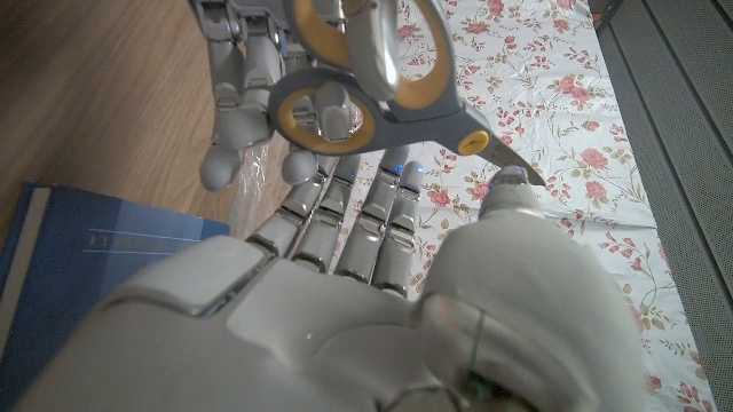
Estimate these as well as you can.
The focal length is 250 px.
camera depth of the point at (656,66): 147.6 cm
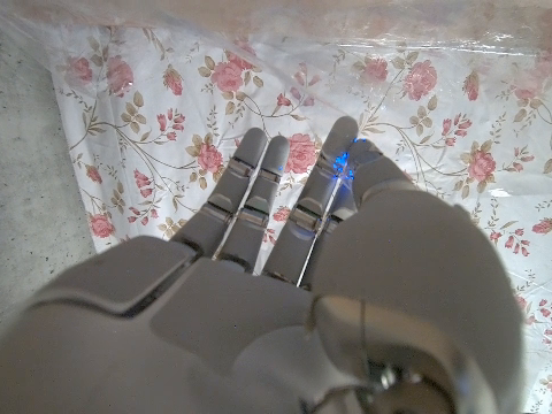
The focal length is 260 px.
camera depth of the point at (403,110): 51.0 cm
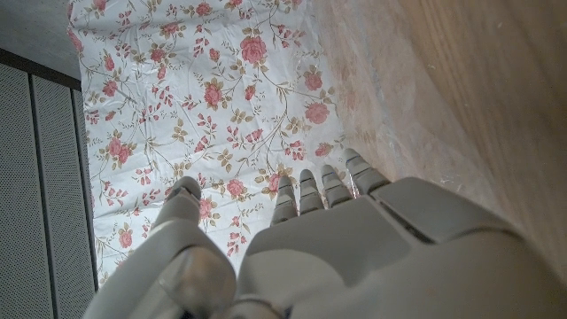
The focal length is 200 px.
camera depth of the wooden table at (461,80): 13.5 cm
